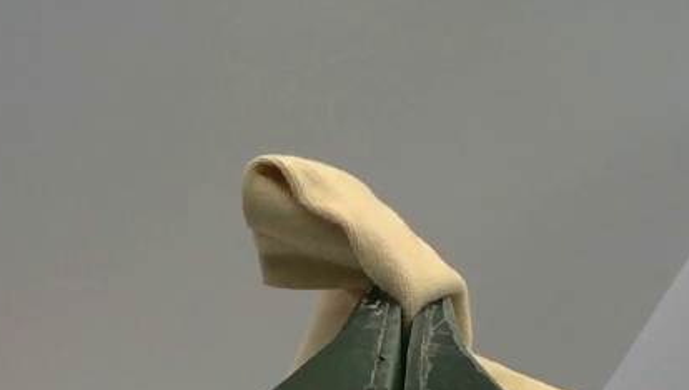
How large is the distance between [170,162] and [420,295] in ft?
1.654

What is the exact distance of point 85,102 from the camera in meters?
0.565

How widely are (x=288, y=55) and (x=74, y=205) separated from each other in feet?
0.678

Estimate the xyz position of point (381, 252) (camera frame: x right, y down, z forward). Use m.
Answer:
(0.007, 0.011, 0.135)

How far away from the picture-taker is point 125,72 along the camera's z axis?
0.565 m

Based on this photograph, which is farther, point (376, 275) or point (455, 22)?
point (455, 22)

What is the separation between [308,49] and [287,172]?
48.2 cm

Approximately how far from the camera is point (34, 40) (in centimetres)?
53.3

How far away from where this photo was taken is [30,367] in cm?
64.2

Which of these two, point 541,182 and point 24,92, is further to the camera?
point 541,182

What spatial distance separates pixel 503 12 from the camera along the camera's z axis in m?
0.661

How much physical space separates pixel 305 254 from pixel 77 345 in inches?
22.18

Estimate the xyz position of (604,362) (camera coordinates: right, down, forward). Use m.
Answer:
(0.371, 0.238, 0.979)

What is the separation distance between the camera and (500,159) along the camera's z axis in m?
0.739

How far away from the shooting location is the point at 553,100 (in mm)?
731

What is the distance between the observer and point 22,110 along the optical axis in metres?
0.551

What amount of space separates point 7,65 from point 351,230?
1.544 feet

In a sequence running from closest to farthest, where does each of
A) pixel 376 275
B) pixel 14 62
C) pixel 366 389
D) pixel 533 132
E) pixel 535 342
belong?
pixel 366 389 → pixel 376 275 → pixel 14 62 → pixel 533 132 → pixel 535 342

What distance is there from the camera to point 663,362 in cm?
96.9

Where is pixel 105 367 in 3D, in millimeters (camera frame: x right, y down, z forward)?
(-211, 155, 670)

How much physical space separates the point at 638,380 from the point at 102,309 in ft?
2.425

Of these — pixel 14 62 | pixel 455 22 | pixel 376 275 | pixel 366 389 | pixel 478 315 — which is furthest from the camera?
pixel 478 315

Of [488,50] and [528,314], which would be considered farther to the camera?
[528,314]
